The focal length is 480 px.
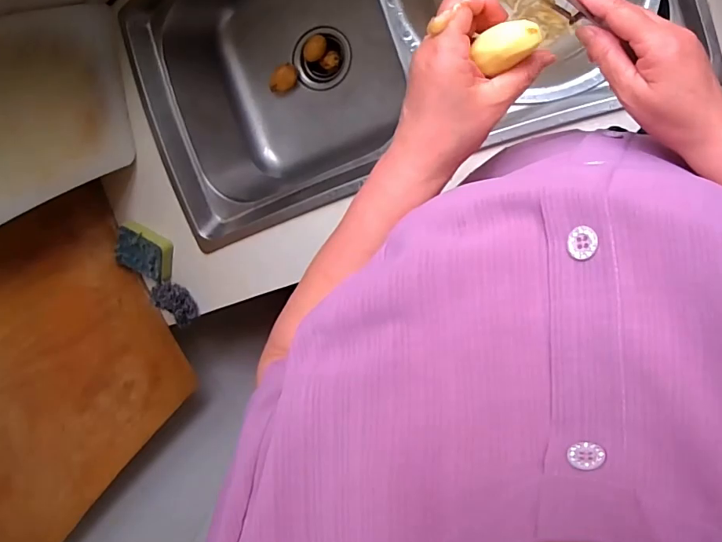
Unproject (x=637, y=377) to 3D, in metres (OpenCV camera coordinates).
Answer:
(0.107, 0.043, 0.163)

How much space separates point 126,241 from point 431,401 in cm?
70.2

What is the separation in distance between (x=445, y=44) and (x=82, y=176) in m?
0.639

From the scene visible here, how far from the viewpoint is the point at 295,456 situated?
0.660 ft

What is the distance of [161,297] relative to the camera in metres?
0.722

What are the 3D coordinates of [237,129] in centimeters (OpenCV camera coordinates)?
(-22.3, -23.5, 79.0)

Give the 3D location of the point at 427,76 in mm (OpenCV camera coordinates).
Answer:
(36, -121, 282)

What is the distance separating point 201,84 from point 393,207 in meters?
0.570

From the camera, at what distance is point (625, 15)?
22.8 cm

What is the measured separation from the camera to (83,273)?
70.0cm

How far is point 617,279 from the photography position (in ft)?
0.590

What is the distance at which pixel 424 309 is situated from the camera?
0.706 ft

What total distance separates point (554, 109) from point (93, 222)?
28.65 inches

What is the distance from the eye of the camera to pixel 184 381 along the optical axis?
0.862 m

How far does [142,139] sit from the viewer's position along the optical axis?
67.8cm

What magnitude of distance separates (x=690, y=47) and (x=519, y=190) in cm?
15.5

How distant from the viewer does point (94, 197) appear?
736 millimetres
